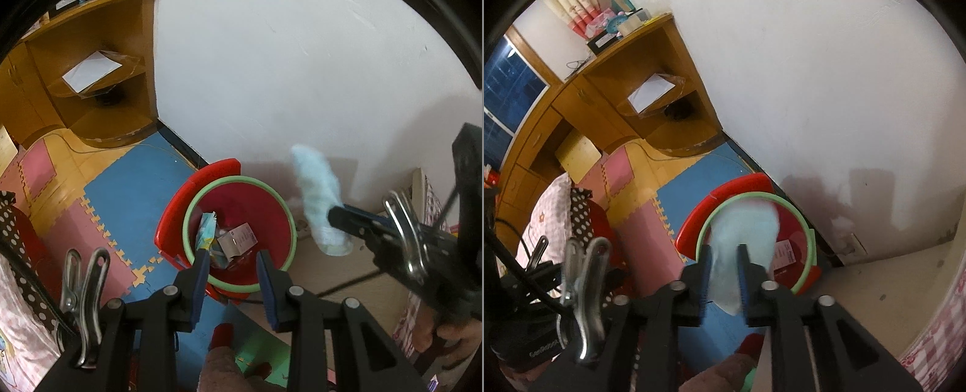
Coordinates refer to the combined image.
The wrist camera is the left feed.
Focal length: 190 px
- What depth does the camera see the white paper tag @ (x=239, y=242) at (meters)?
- It's about 0.520 m away.
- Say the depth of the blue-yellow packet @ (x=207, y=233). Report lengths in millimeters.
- About 425 mm from the camera.
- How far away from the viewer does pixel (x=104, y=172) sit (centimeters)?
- I'd say 78.5 cm.
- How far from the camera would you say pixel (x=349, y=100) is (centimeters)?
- 28.1 cm from the camera.
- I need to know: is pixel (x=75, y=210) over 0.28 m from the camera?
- Yes
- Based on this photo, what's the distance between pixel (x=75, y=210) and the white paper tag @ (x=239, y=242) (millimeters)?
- 837 mm or so.
